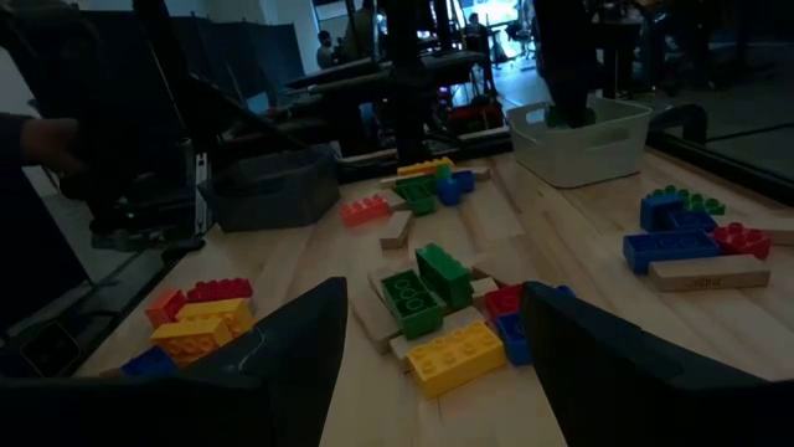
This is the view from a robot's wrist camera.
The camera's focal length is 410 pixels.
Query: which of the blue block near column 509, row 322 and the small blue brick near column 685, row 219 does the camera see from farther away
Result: the small blue brick
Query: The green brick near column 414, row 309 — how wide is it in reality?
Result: 3.4 cm
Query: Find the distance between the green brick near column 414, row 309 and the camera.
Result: 31.0 cm
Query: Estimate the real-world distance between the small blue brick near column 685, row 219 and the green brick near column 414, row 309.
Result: 27.3 cm
